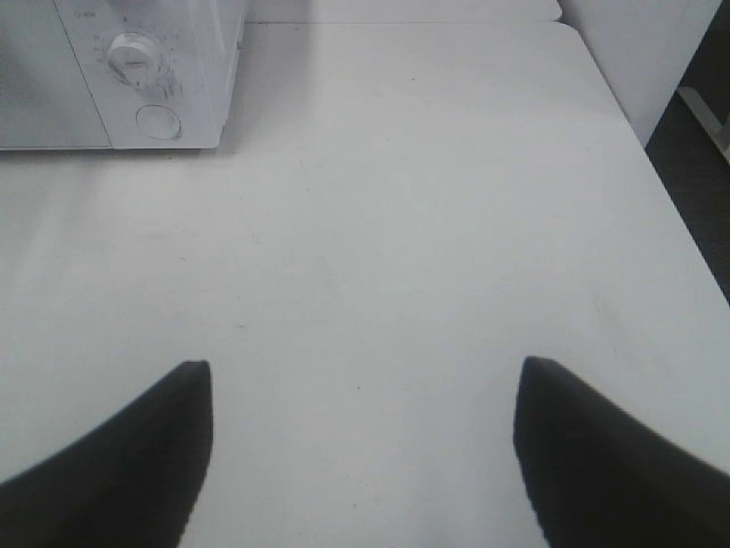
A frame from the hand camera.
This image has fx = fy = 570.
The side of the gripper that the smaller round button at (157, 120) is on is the left.
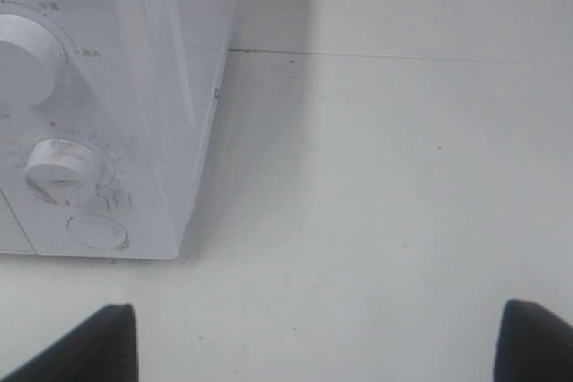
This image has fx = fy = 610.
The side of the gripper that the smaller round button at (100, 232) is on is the left.
